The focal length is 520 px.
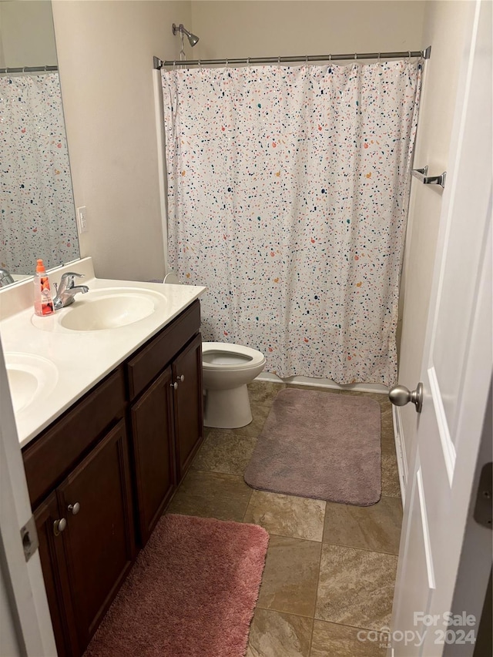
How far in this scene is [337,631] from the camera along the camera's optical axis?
5.35 ft

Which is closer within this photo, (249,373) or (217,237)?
(249,373)

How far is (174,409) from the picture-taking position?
2051mm

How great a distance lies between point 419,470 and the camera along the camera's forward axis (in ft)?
3.66

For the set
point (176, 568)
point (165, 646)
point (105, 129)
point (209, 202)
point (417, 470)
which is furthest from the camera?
point (209, 202)

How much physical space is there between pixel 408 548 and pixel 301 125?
89.5 inches

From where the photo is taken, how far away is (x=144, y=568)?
1861mm

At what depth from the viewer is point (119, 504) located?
1.62 metres

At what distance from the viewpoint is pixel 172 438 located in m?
2.05

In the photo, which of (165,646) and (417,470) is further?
(165,646)

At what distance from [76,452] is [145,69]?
217 cm

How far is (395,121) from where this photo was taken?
2.71 metres

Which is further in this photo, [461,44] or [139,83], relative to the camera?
[139,83]

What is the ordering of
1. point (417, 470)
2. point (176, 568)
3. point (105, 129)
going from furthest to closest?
point (105, 129), point (176, 568), point (417, 470)

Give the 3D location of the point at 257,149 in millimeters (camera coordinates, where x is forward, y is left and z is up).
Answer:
(2906, -62, 995)

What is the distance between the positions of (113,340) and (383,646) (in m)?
1.25

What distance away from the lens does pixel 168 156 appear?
3004 mm

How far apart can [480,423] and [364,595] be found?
1393mm

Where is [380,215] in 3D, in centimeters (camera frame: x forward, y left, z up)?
(287, -74, 62)

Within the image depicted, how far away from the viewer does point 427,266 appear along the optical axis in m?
2.01

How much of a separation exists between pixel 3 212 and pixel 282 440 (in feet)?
5.44

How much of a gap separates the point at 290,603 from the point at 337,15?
302cm

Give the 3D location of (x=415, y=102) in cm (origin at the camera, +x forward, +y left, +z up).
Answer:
(266, -86, 115)
